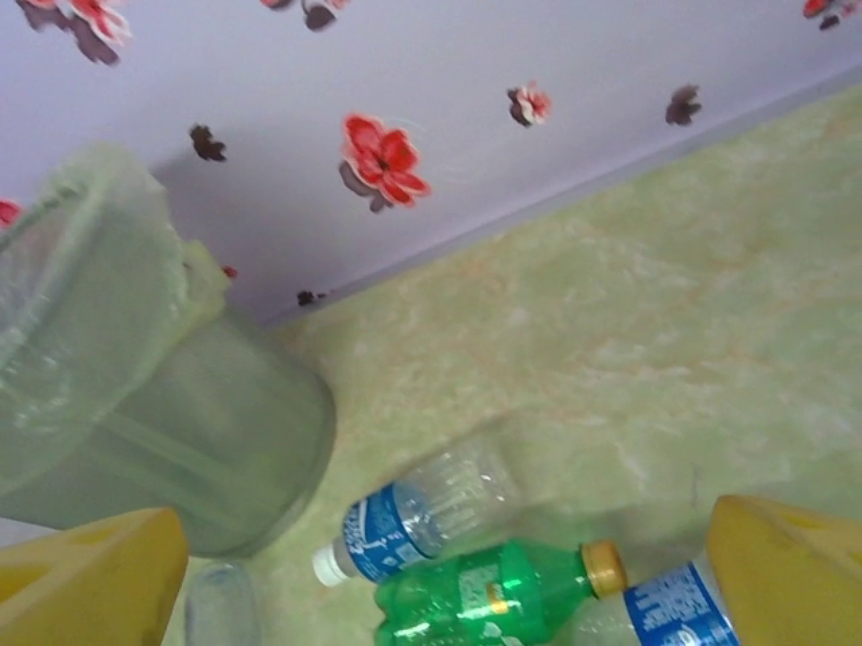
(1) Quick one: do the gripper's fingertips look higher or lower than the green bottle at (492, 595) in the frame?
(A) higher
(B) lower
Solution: A
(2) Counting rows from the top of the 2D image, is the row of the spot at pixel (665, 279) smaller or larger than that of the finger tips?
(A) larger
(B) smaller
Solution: B
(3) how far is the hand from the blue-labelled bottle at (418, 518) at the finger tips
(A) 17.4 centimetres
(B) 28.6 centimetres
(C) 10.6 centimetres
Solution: B
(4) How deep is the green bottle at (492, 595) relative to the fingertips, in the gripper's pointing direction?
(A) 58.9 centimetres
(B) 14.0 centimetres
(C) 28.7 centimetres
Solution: B
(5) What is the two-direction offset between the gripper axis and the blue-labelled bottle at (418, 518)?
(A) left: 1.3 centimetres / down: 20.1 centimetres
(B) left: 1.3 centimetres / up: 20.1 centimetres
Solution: A
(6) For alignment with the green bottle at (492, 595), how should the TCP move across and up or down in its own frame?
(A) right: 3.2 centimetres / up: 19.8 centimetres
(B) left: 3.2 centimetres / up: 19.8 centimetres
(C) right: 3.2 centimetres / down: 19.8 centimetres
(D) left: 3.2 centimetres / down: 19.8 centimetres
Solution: C
